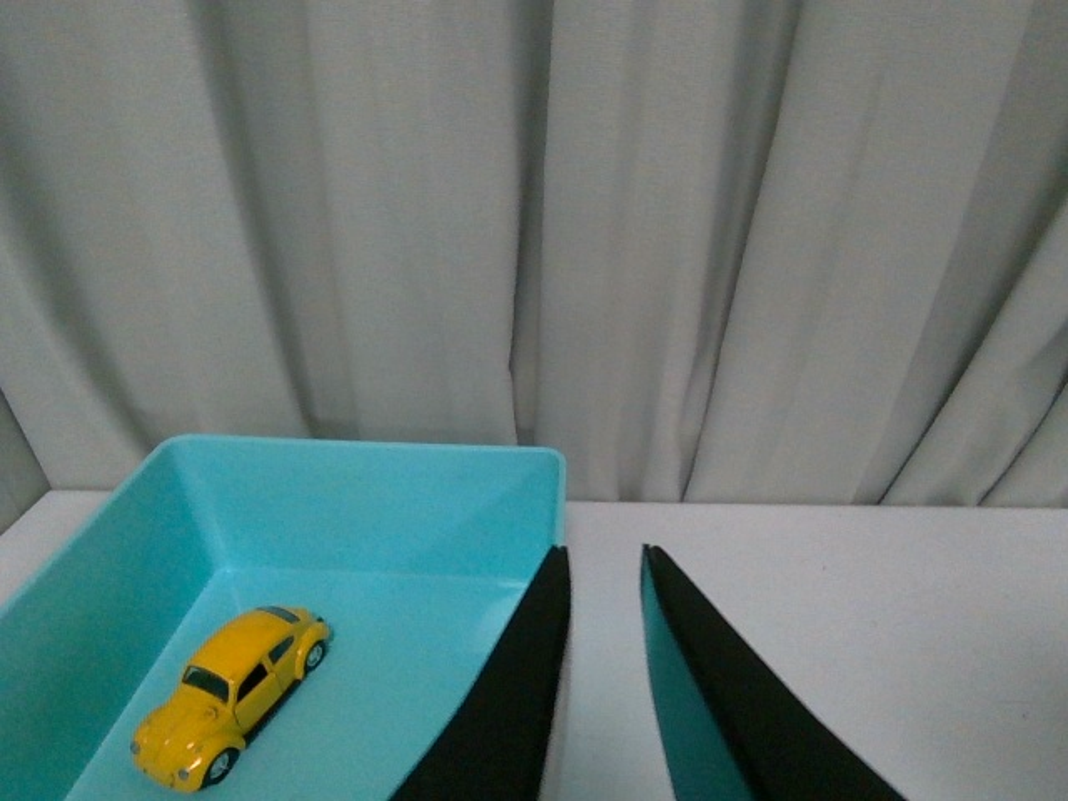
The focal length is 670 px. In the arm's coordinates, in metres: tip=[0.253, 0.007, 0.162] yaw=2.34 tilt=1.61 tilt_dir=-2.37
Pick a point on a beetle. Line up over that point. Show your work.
Beetle: at (229, 693)
Where the gripper would land: below the picture
Offset right in the picture ≈ -0.149 m
Offset up in the picture ≈ 0.135 m
Picture right, in the arm's axes = (cos(yaw), sin(yaw)) = (cos(2.34), sin(2.34)) = (-0.696, 0.718)
Picture up, in the arm's axes = (-sin(yaw), cos(yaw)) = (-0.718, -0.696)
Move = offset right × picture right + offset up × picture up = -0.149 × (-0.696, 0.718) + 0.135 × (-0.718, -0.696) = (0.007, -0.201) m
Goal = tip + move = (0.253, 0.007) + (0.007, -0.201) = (0.260, -0.194) m
Distance to move = √(0.007² + (-0.201)²) = 0.201 m
Lined up to begin with (within 0.02 m)? 0.201 ≥ 0.02, so no
